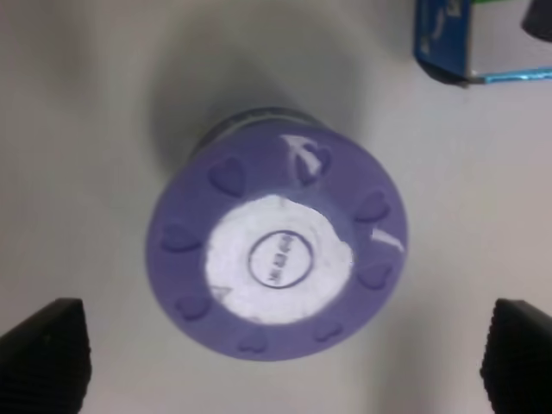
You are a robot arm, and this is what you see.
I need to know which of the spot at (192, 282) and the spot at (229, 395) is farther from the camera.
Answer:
The spot at (229, 395) sits farther back.
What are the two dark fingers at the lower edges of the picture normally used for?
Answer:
They are normally used for gripping and picking up objects.
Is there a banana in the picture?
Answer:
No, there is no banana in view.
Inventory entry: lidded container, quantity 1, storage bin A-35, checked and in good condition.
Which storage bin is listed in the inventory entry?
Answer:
Bin A-35.
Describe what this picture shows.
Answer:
A round purple-rimmed object with heart shapes around a white centre sits on a pale surface, with two dark gripper fingers at the lower corners and part of a blue object at the top right.
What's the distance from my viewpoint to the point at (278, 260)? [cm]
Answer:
14.4 centimetres, roughly.
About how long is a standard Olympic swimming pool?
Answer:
A standard Olympic swimming pool is 50 metres long.
